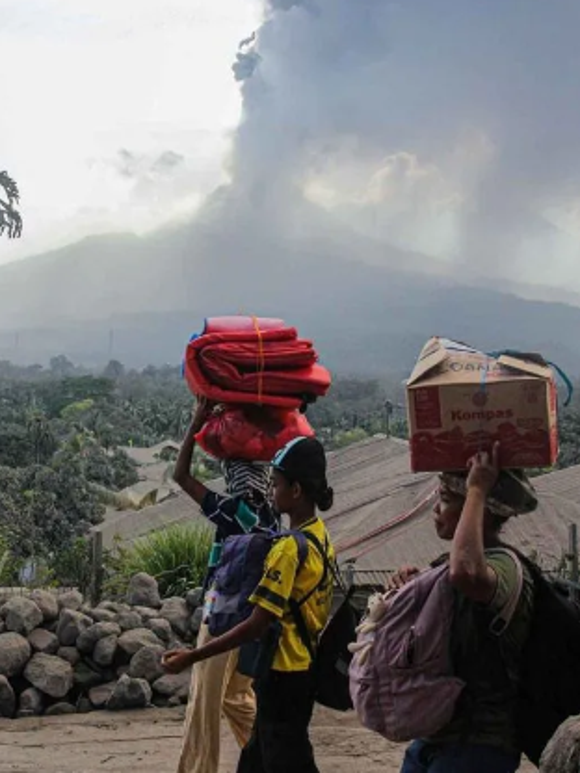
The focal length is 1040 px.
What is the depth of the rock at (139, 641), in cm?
769.3
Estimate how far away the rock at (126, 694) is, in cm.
735.9
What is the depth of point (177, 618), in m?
8.305
